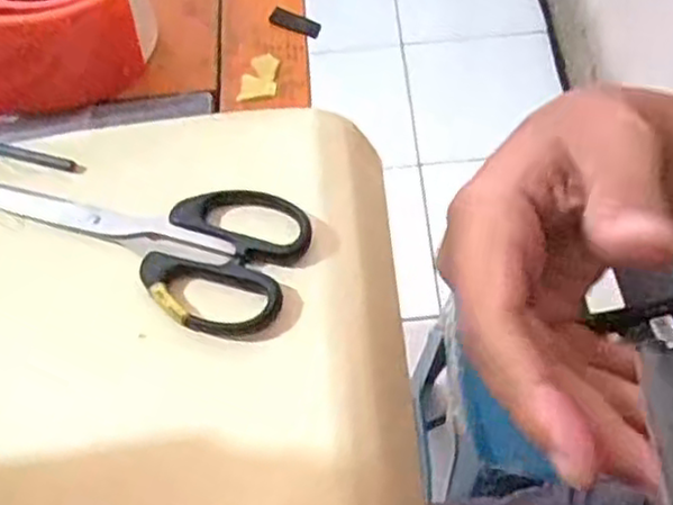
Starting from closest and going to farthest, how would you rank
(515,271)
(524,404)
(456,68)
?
(524,404) → (515,271) → (456,68)

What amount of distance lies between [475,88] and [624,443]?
1.530 meters

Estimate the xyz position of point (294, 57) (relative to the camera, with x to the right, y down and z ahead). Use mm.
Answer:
(-24, -111, 462)

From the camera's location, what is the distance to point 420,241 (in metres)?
1.474

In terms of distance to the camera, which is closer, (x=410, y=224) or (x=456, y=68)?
(x=410, y=224)

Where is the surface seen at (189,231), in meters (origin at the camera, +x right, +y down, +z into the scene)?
(-0.071, -0.010, 0.392)

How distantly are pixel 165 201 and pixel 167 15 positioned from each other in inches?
6.14

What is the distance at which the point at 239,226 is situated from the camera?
0.397m

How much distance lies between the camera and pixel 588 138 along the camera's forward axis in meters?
0.268

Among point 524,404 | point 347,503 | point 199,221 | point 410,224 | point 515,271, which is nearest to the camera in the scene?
point 524,404

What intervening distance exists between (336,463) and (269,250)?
10.4 centimetres

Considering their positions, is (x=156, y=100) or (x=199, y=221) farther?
(x=156, y=100)

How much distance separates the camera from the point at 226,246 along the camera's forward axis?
0.387m

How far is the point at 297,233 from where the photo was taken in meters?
0.388

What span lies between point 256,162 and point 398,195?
1.093m

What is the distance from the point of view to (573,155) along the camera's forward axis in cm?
26.8

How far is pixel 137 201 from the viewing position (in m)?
0.410

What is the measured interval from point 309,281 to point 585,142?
15.5 cm

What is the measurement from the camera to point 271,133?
0.426 m

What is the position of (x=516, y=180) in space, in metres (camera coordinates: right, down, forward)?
(0.059, -0.024, 0.263)

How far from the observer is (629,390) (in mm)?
264

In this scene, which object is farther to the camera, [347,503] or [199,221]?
[199,221]

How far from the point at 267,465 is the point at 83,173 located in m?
0.184
